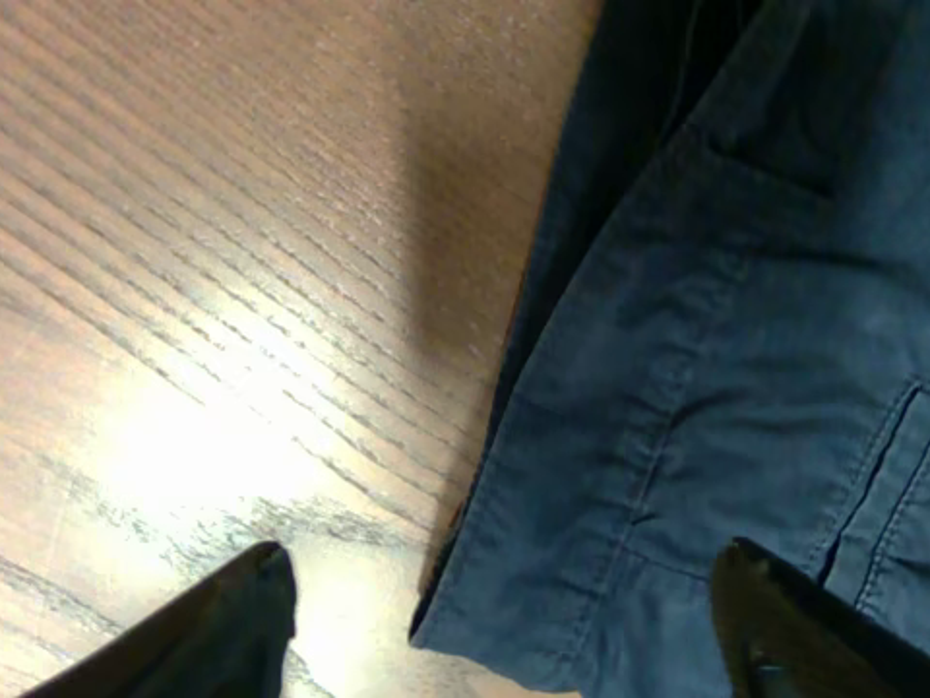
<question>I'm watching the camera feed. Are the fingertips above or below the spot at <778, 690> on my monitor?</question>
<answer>above</answer>
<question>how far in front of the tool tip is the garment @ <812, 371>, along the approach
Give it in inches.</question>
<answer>roughly 4.1 in</answer>
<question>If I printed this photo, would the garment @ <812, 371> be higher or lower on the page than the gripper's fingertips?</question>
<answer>higher</answer>
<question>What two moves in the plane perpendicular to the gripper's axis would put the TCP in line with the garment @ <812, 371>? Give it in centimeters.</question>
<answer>9.9 cm to the right, 2.1 cm down</answer>
